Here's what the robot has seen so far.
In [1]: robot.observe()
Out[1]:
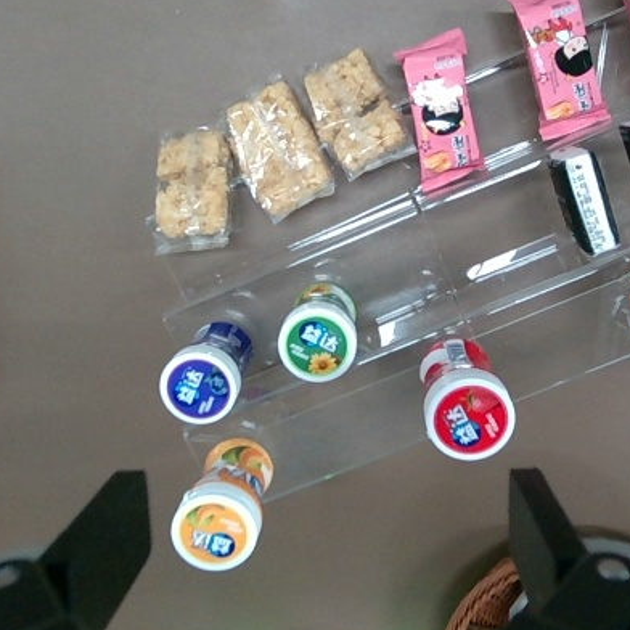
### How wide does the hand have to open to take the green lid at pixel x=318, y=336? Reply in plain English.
roughly 2.2 inches

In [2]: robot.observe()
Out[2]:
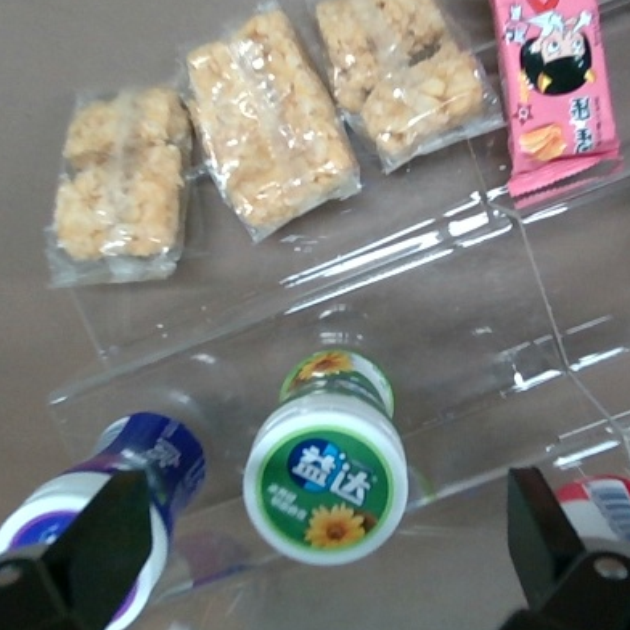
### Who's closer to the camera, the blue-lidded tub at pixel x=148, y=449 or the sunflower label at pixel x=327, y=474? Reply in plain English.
Closer: the sunflower label

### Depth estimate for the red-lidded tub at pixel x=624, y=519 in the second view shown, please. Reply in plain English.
7.8 inches, roughly.

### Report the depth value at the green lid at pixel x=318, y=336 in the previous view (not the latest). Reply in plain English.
Maybe 17.2 inches.

